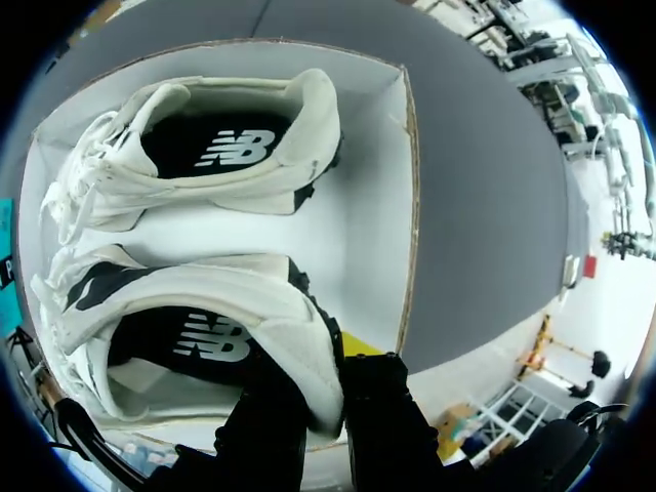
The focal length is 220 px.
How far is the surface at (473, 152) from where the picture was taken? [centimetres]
Depth: 25.5cm.

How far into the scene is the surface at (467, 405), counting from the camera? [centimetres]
171.0cm.

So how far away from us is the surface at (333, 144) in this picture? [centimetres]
About 11.2cm from the camera.

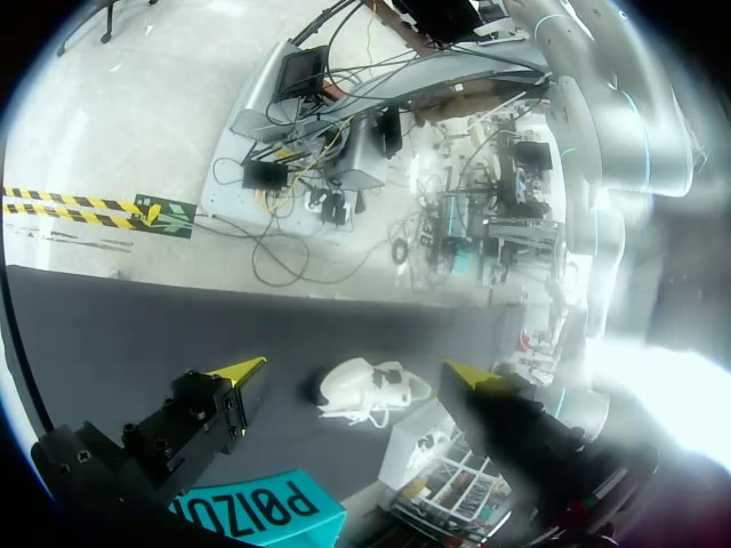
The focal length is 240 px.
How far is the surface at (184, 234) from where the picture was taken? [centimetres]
Depth: 81.0cm.

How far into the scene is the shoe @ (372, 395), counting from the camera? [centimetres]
40.2cm.

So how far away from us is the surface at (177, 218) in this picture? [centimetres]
About 77.7cm from the camera.

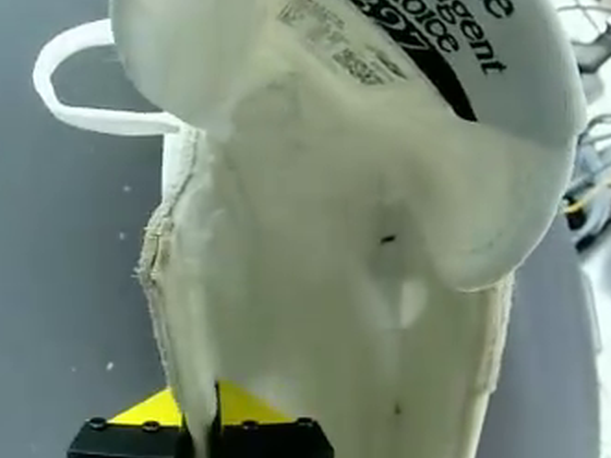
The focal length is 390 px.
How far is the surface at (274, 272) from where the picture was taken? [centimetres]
Depth: 15.6cm.

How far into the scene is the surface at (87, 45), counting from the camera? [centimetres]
17.7cm.

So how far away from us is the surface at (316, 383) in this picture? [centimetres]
About 15.6cm from the camera.

